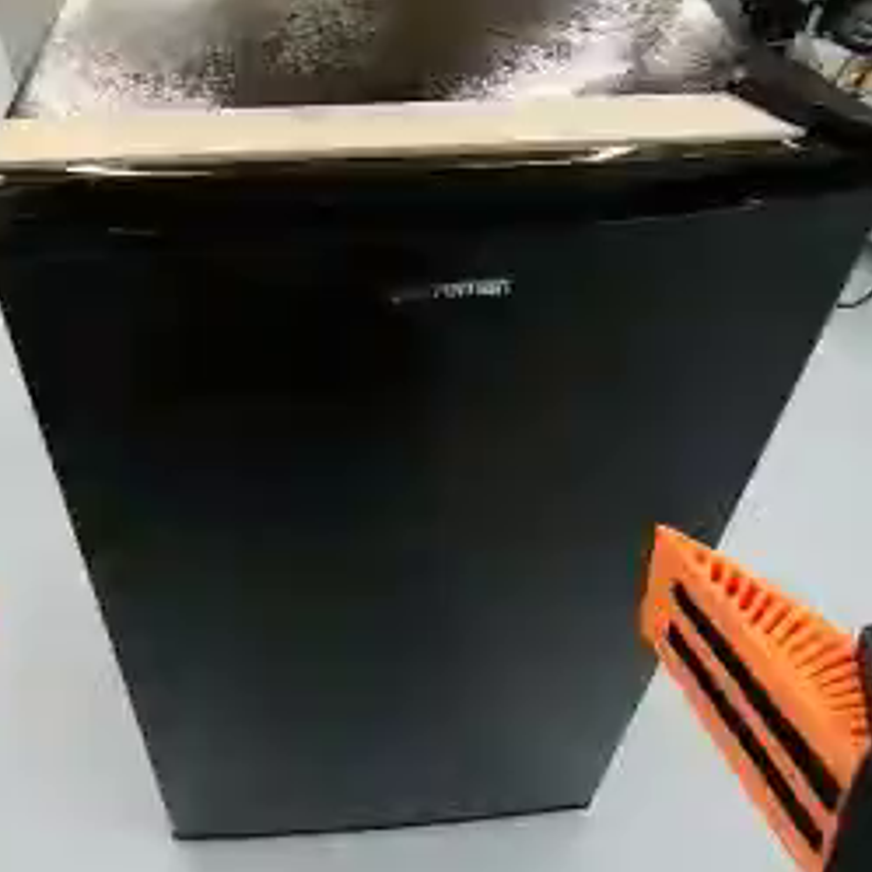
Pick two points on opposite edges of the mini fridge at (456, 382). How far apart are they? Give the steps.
Actual size ~ 46.2 cm
Edges: (33, 398), (799, 370)
Size in pixels = sqrt((799 - 33)**2 + (398 - 370)**2) = 767 px
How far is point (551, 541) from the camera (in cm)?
60.6
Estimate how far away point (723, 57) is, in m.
0.53
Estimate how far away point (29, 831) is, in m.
0.94
